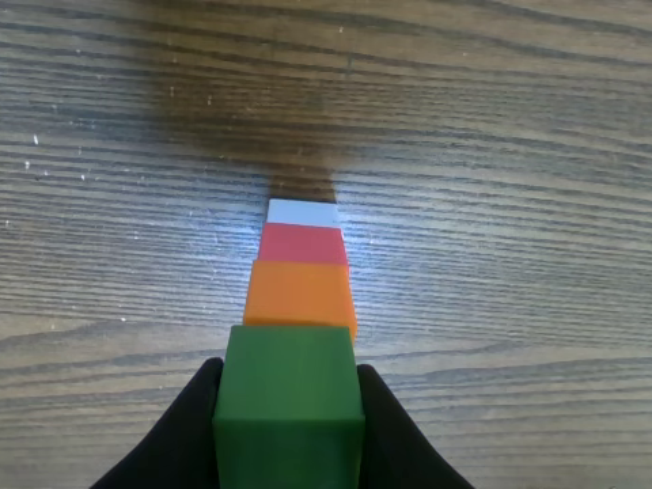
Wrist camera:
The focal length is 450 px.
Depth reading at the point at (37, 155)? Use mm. ~153 mm
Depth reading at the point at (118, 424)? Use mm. ~213 mm
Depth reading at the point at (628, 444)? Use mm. ~239 mm
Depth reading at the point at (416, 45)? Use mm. ~148 mm
